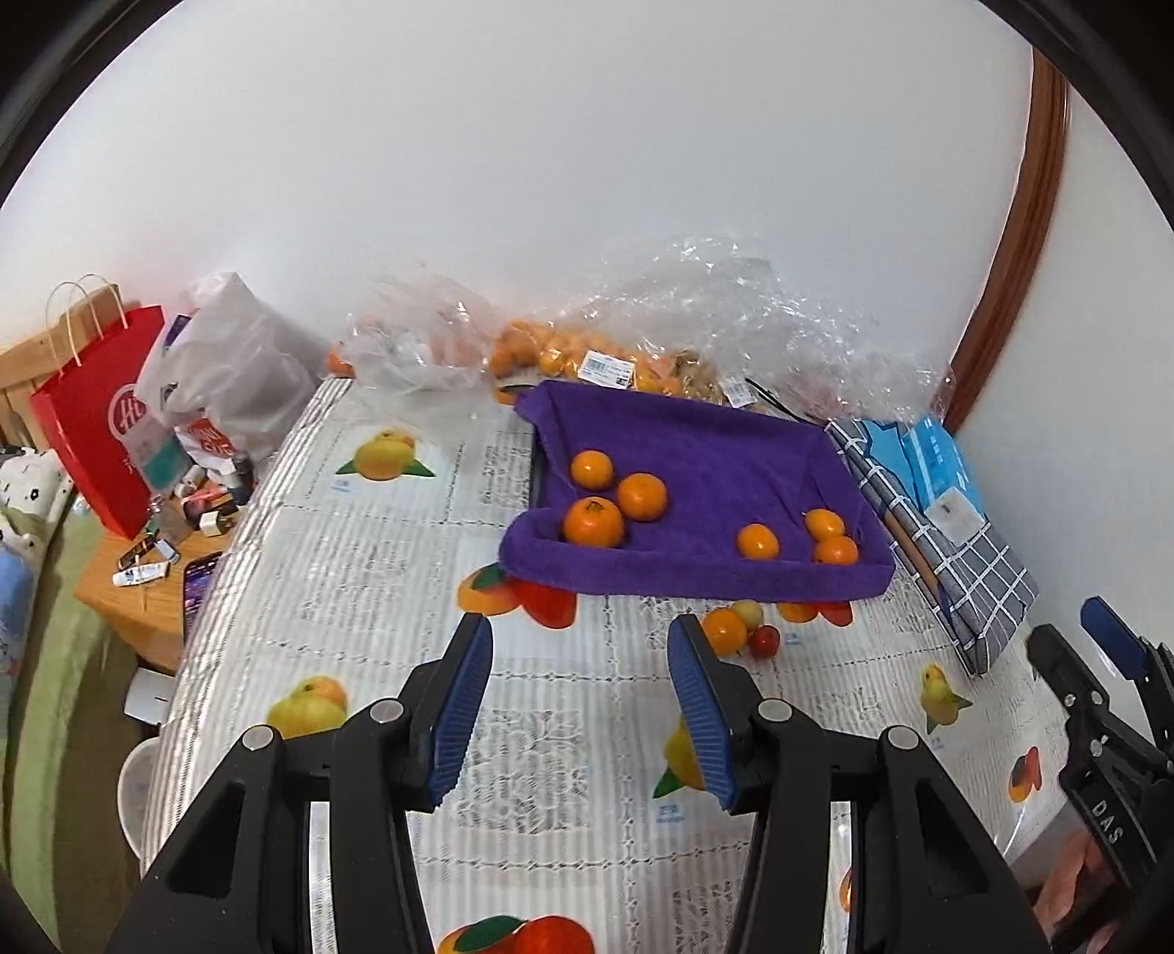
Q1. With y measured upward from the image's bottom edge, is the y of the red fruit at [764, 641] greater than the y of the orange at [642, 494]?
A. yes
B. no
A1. B

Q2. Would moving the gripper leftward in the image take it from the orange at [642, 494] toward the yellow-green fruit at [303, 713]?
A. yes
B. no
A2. A

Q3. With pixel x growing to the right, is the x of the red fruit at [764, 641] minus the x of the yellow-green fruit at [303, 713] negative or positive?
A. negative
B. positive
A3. B

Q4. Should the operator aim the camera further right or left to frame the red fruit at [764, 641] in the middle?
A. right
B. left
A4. A

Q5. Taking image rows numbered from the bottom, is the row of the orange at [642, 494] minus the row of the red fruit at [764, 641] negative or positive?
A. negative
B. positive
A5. B

